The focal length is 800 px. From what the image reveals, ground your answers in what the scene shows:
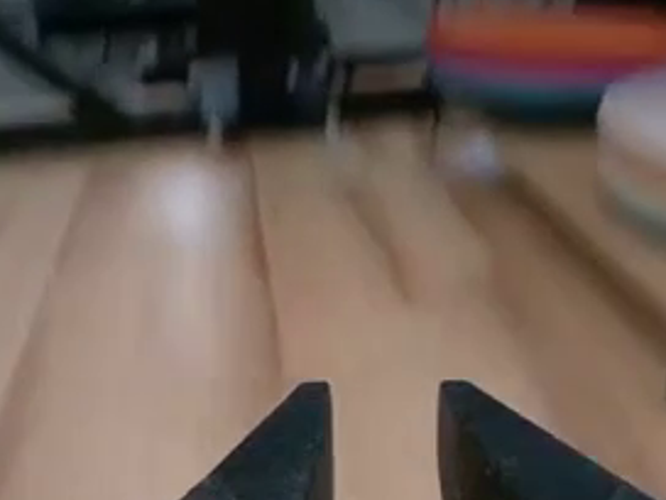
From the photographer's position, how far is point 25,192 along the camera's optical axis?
24.79 inches

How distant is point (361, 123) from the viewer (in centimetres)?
74.2

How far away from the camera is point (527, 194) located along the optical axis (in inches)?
22.58

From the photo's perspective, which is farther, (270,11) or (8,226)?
(270,11)

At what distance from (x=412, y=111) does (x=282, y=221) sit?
0.858ft

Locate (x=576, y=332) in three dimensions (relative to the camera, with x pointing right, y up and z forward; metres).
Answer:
(0.125, -0.042, 0.409)

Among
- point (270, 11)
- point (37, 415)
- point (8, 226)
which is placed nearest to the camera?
point (37, 415)

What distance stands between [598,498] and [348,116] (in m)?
0.69

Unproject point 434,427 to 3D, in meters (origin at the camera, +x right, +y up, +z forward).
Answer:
(0.045, -0.078, 0.348)

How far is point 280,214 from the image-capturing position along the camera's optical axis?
56.5 centimetres

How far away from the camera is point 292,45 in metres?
0.72

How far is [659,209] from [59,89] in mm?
521

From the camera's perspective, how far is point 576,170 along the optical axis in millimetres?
488

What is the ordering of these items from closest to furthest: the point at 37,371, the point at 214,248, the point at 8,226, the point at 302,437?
the point at 302,437 < the point at 37,371 < the point at 214,248 < the point at 8,226

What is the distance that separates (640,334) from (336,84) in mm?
425

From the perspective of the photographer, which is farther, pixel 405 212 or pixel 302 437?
pixel 405 212

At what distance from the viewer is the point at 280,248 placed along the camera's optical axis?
0.52 metres

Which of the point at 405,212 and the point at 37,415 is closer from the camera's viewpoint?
the point at 37,415

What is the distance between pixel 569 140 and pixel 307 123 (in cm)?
27.8

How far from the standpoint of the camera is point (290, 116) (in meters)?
0.74

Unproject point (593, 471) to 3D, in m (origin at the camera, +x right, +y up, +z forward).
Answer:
(0.026, -0.022, 0.078)

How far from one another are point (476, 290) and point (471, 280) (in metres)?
0.01

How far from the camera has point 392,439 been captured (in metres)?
0.34
